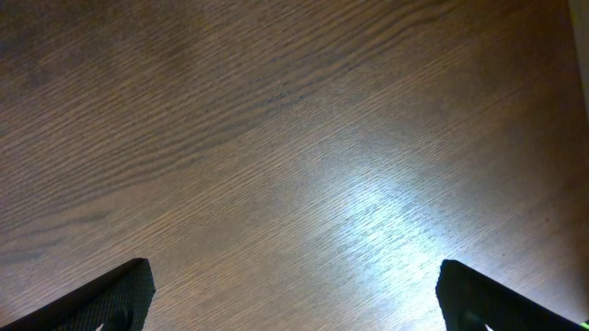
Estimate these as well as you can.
Is the spot at pixel x=367, y=108 out past 40 cm from the camera? Answer: no
How far would I have to move to get from the spot at pixel x=386, y=48 to the spot at pixel x=367, y=108 in a straight line? Give it in cm. No need to be exact. Answer: 4 cm
For this image, is the spot at pixel x=171, y=223 less than 10 cm away from the camera? Answer: no
Now find how far the spot at pixel x=426, y=303 is from the spot at pixel x=171, y=223. Give it in cm. No need to be exact. Answer: 24 cm
Is the spot at pixel x=386, y=48 more in the foreground than the spot at pixel x=332, y=313? Answer: yes
How far off is the spot at pixel x=369, y=146 from whoever took this picture? Give it in cm. No need to be exact. Answer: 23 cm
closer one? the spot at pixel x=548, y=18 / the spot at pixel x=426, y=303 Answer: the spot at pixel x=548, y=18
